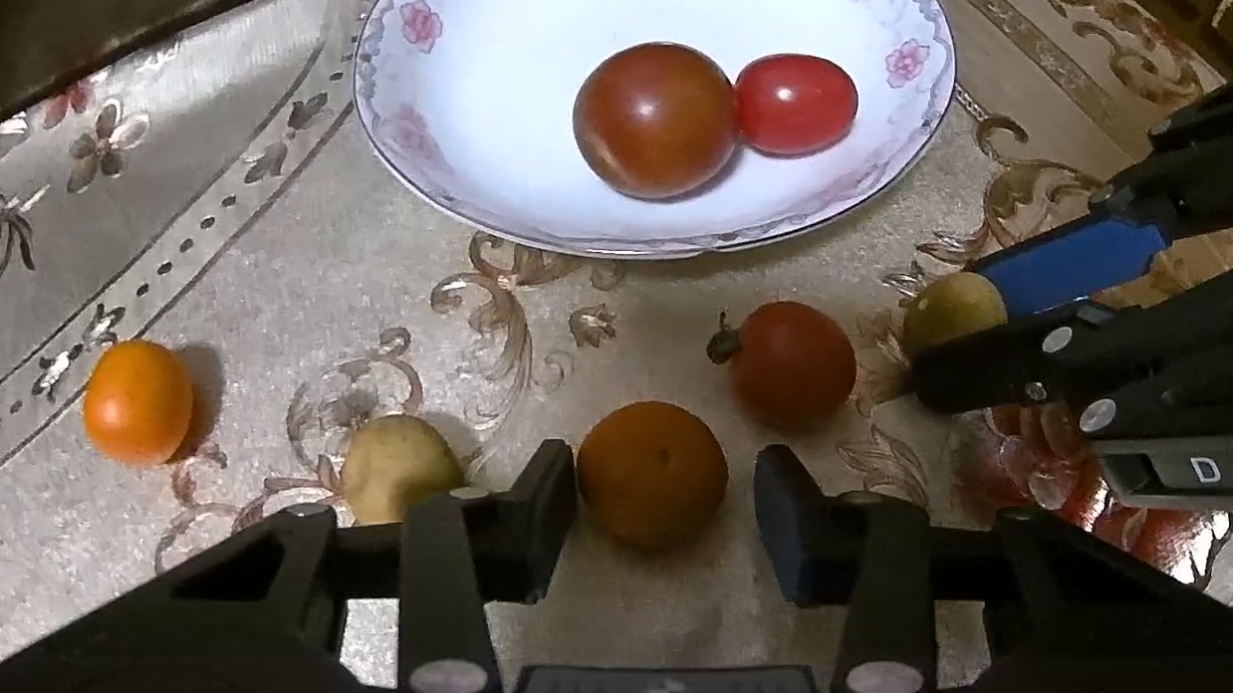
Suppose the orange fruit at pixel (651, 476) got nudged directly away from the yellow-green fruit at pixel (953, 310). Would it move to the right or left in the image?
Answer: left
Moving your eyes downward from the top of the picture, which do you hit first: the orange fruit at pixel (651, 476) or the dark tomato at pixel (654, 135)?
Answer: the dark tomato
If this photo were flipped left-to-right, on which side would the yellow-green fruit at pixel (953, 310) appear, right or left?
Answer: left
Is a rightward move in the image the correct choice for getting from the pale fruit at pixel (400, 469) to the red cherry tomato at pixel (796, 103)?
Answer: yes
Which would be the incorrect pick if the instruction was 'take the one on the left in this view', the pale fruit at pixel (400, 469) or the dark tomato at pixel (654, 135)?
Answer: the dark tomato
